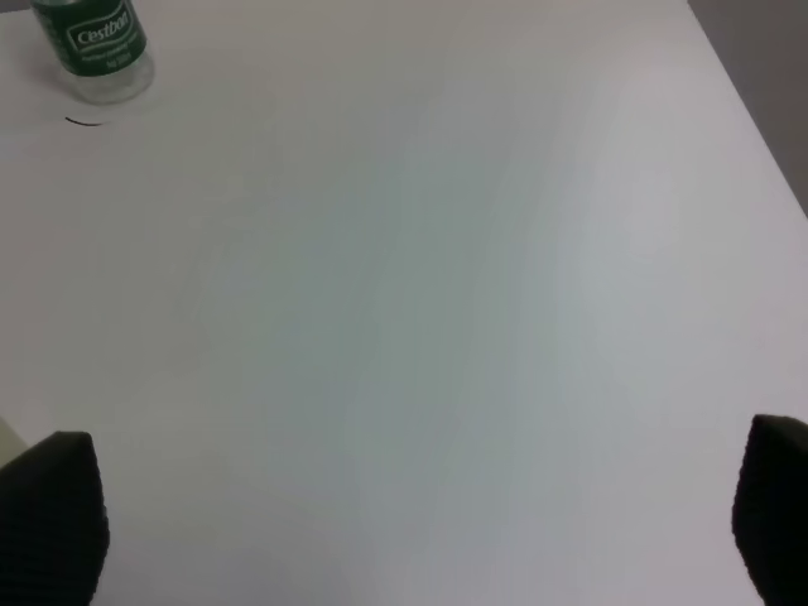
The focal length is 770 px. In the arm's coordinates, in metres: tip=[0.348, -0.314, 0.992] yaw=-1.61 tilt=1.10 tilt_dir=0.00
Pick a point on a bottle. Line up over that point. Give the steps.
Bottle: at (92, 49)
Where the gripper would land: below the picture
Offset right in the picture ≈ -0.186 m
Offset up in the picture ≈ 0.358 m
Picture right, in the arm's axes = (cos(yaw), sin(yaw)) = (cos(-1.61), sin(-1.61)) = (-0.039, -0.999)
Picture up, in the arm's axes = (-sin(yaw), cos(yaw)) = (0.999, -0.039)
Move = offset right × picture right + offset up × picture up = -0.186 × (-0.039, -0.999) + 0.358 × (0.999, -0.039) = (0.365, 0.172) m
Target = tip + move = (0.348, -0.314) + (0.365, 0.172) = (0.713, -0.142) m
Distance to move = √(0.365² + 0.172²) = 0.403 m
Lined up to begin with (within 0.02 m)? 0.403 ≥ 0.02, so no
